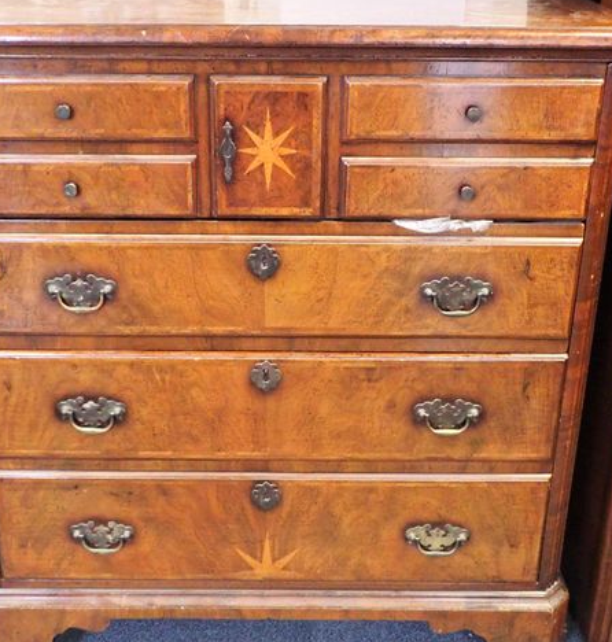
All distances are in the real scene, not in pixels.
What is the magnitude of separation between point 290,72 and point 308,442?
21.4 inches

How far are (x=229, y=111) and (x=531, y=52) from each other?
388 mm

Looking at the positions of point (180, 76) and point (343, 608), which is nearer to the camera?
point (180, 76)

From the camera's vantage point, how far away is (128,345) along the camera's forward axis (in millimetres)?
1394

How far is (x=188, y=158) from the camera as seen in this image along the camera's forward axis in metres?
1.28

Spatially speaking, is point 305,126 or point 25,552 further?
point 25,552

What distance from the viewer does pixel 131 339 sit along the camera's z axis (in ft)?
4.56

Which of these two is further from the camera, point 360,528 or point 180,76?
point 360,528

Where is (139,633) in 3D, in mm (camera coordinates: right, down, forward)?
(-289, 541, 1670)

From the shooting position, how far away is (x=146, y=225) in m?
1.32

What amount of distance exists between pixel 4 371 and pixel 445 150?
70 cm

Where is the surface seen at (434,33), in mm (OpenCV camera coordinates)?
(159, -356, 1216)

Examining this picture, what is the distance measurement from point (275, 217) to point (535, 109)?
0.37 metres

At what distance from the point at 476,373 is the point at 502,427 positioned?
10cm

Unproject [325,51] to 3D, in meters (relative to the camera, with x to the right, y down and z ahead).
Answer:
(0.02, -0.34, 1.23)

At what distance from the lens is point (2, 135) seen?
1.26 meters

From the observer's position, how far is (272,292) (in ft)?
4.47

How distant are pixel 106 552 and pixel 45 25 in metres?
0.79

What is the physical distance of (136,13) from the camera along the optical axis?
131cm

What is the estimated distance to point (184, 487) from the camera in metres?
1.48

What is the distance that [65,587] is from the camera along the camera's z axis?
1.54 meters
